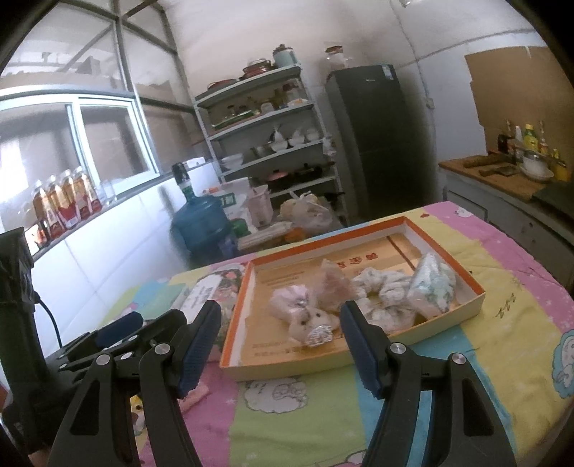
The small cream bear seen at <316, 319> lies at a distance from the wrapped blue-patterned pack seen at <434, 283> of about 13.6 cm.
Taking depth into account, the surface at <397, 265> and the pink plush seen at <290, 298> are 16.8 cm apart.
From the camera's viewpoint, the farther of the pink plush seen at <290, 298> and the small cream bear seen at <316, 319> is the pink plush.
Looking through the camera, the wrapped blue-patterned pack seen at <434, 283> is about 19.3 cm away.
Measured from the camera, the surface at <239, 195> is 133.9 cm away.
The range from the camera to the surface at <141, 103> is 102.2 cm.
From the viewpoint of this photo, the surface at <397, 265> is 29.8 cm away.
